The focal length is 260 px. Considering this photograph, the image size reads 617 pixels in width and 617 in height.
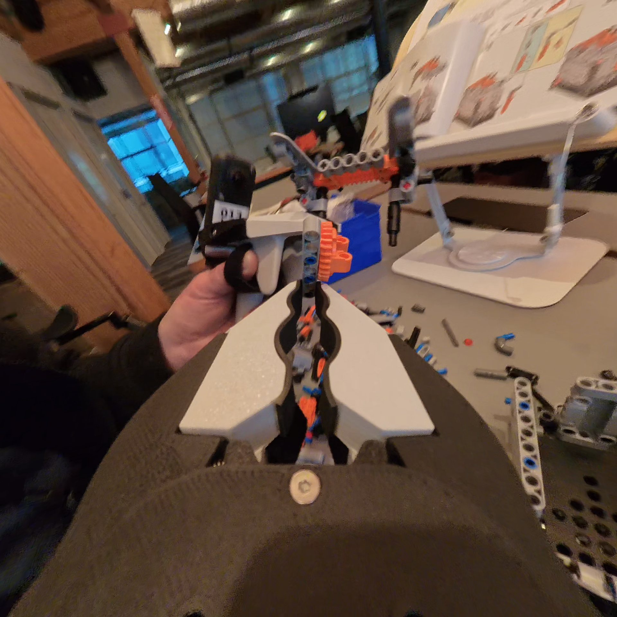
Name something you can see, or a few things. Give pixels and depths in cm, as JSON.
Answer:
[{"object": "worktop", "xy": [501, 334], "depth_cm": 27.4}, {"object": "booklet", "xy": [501, 66], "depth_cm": 26.7}, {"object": "orange gear", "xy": [329, 250], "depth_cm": 12.1}, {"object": "long grey beam", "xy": [527, 444], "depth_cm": 13.3}, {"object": "white stand", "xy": [501, 267], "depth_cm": 35.1}, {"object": "grey block", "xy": [590, 410], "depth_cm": 14.7}]

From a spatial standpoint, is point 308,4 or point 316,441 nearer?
point 316,441

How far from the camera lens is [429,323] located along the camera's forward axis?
1.049 feet

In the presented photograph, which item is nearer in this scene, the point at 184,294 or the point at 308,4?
the point at 184,294

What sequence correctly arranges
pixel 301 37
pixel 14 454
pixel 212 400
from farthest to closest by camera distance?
pixel 301 37 → pixel 14 454 → pixel 212 400

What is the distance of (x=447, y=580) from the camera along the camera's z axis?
39 mm

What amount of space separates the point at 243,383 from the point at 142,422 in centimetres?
2.6

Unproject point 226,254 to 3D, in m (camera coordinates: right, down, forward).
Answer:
(-0.080, -0.052, 0.253)

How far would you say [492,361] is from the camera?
0.253m

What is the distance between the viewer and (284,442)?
9.76 inches

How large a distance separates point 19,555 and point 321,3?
6615 millimetres

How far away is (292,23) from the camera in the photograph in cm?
450.7

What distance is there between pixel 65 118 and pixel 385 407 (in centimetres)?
587.0

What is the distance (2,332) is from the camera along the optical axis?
28.7 centimetres

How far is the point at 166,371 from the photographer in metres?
0.293

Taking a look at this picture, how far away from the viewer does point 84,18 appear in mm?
3438

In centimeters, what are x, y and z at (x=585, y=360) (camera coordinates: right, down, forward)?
(24.1, 4.5, 22.5)

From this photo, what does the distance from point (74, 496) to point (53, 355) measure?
0.566 feet
